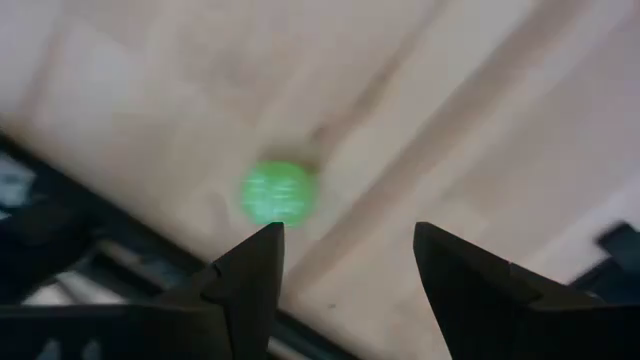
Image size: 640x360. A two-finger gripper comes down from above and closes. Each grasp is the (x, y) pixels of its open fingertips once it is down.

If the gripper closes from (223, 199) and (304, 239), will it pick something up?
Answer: No

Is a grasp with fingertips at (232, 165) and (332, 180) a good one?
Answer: Yes

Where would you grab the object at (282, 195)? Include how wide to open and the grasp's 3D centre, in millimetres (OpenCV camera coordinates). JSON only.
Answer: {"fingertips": [[238, 165], [323, 208]], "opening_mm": 73, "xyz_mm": [-31, 3, 249]}

